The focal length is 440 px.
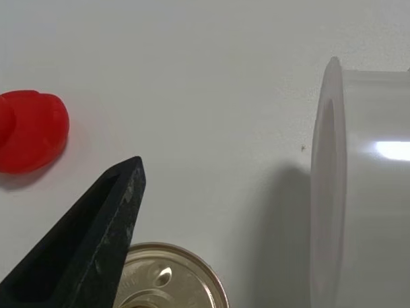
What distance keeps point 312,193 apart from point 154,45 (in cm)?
14.0

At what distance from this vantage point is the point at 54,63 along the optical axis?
11.14 inches

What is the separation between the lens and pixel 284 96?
0.253m

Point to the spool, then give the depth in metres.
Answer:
[386,205], 0.120 metres

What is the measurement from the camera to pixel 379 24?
268 millimetres

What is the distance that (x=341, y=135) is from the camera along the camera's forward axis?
0.424ft

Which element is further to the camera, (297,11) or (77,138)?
(297,11)

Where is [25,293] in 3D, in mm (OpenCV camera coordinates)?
(-31, 25, 80)

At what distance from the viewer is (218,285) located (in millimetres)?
187

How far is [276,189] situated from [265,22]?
4.53 inches

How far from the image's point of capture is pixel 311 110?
247 mm

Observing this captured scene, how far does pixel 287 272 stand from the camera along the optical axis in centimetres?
20.7

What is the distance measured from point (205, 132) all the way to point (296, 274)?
0.093 metres

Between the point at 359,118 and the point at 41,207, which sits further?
the point at 41,207

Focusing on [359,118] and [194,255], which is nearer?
[359,118]

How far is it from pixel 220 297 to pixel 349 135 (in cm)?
9.7

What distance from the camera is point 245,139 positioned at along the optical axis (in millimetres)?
243

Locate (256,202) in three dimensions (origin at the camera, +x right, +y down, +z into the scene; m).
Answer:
(0.028, 0.025, 0.226)
